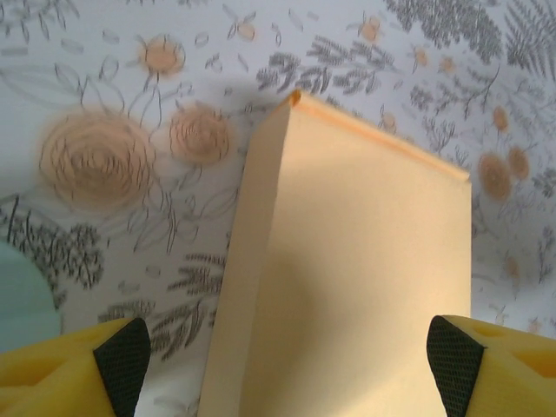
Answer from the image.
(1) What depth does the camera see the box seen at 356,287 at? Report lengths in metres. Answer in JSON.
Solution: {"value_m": 0.122}
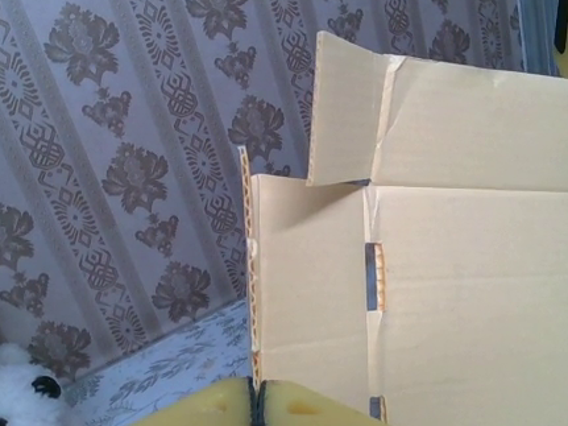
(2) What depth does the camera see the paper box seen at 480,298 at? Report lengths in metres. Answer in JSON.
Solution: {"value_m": 0.169}
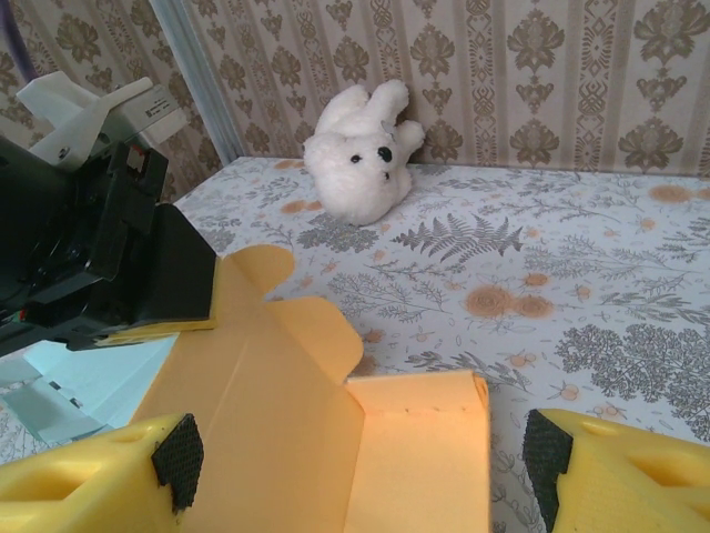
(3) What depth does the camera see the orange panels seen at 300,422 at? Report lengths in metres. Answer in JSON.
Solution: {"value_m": 0.270}
